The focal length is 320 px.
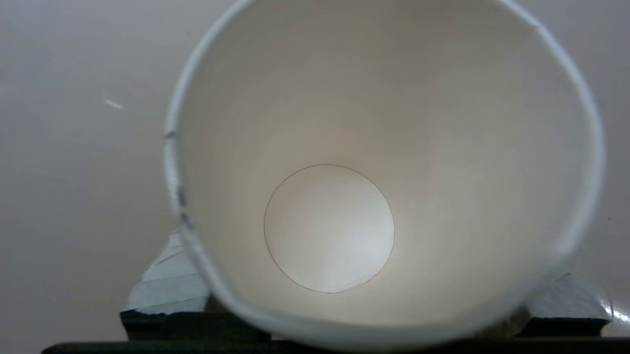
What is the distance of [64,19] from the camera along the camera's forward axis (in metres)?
0.248

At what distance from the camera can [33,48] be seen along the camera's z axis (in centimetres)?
24.3

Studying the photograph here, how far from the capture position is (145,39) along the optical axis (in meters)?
0.216

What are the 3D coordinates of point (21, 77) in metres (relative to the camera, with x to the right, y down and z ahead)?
(-0.215, -0.072, 0.232)

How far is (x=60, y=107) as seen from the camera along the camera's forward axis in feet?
0.705

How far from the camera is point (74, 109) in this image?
212 mm

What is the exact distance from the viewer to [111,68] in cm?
21.6

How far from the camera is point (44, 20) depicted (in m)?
0.253

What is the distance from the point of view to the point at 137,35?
0.723 ft

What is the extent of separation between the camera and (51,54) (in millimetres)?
236
